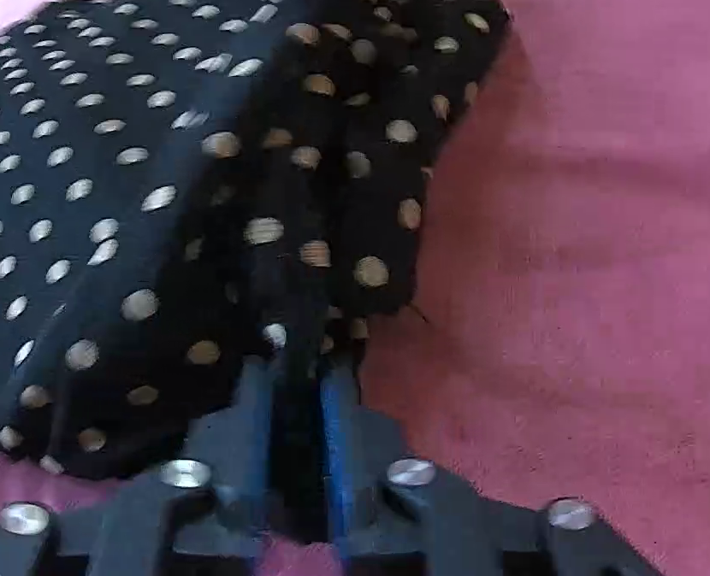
In camera coordinates, the pink blanket at column 683, row 223 has a depth of 126 millimeters.
From the lens, pixel column 503, row 158 is about 152 millimeters away.
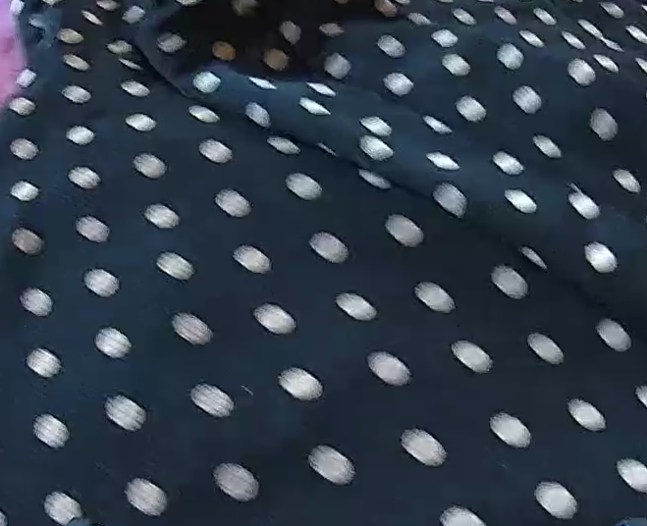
In camera coordinates, pixel column 530, row 430 has a depth of 121 millimeters.
From the lens, pixel column 565, row 7 is about 228 millimeters away.
